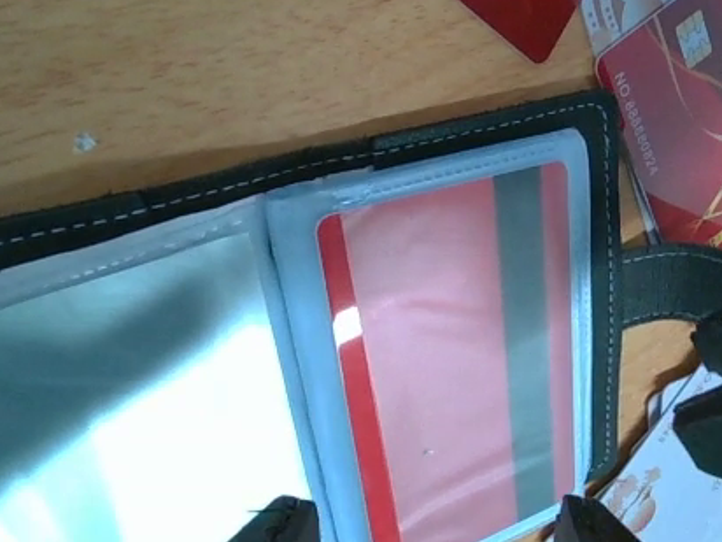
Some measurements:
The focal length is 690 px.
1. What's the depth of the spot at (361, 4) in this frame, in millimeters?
Somewhere near 125 mm.
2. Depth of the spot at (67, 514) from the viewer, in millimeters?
Somewhere near 125 mm.
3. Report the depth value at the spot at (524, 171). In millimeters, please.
133 mm.
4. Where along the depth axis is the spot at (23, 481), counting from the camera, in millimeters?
Roughly 121 mm from the viewpoint.
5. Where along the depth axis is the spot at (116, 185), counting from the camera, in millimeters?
Depth: 119 mm.
